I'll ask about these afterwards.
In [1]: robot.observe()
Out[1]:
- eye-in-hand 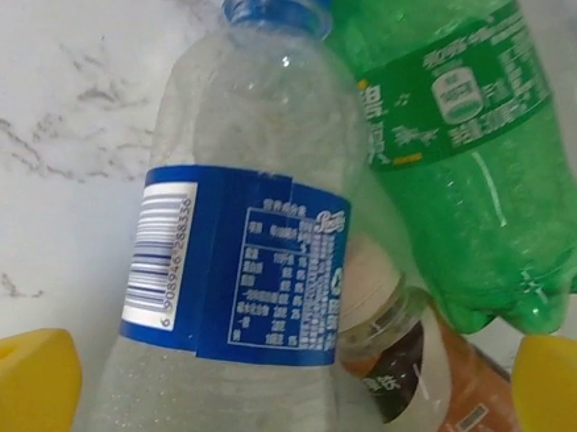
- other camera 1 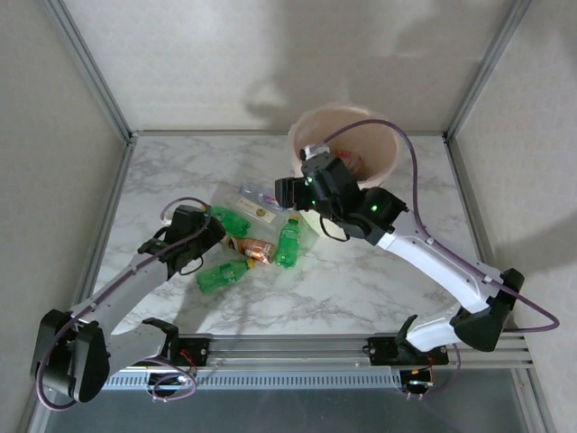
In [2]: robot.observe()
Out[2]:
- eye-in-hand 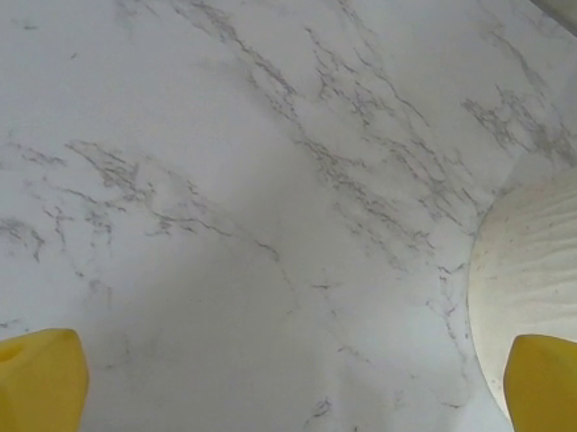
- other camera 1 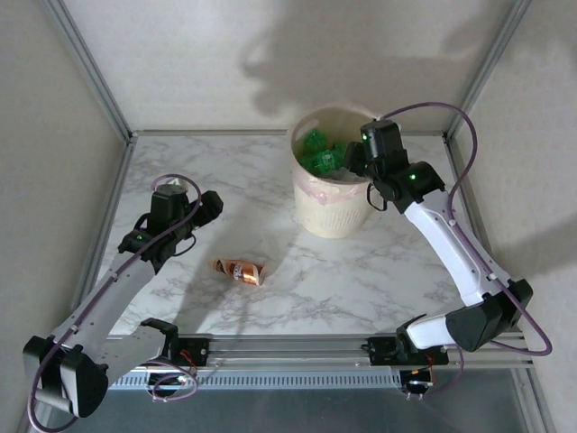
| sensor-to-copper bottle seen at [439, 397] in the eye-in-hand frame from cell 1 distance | 0.161 m |
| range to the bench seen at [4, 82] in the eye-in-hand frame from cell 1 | 0.145 m |
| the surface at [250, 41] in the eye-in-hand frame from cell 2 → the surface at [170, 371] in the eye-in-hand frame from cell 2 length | 0.209 m |
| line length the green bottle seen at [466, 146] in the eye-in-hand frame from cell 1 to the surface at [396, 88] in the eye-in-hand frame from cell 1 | 0.025 m |
